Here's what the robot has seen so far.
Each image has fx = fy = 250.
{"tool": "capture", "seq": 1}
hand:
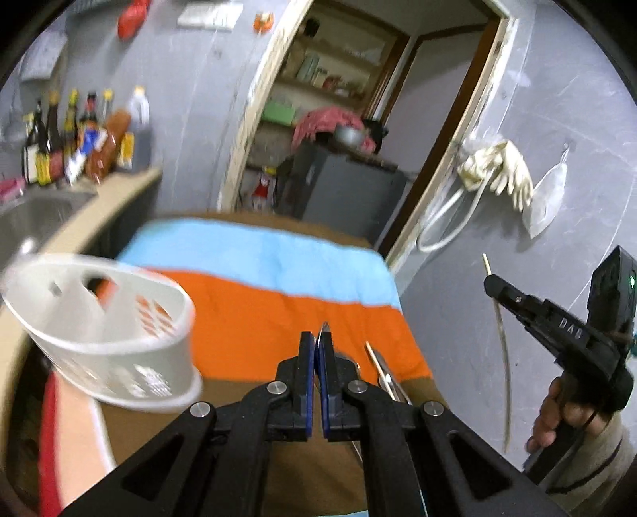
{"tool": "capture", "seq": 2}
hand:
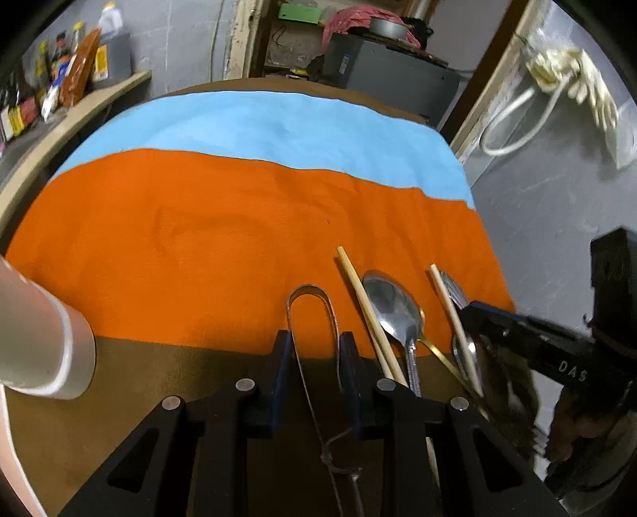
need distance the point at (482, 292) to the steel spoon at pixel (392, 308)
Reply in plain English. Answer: Somewhere around 0.112 m.
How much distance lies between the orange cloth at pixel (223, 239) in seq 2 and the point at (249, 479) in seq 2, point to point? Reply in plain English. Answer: My estimate is 0.136 m.
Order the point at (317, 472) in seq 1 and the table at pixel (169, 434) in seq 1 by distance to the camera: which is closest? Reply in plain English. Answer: Going with the table at pixel (169, 434) in seq 1.
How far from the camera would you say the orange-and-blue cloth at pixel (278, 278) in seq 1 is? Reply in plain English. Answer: I'd say 0.397 m.
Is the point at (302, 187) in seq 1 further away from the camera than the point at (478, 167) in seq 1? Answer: yes
